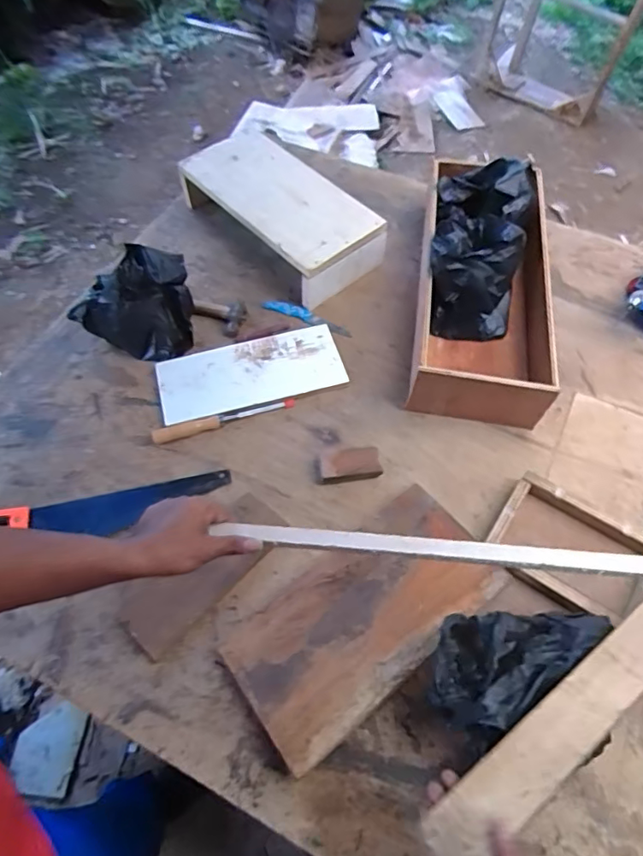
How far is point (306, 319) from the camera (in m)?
1.005
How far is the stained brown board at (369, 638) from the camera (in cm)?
70.3
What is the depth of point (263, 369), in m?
0.927
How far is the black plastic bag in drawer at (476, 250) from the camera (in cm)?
95.4
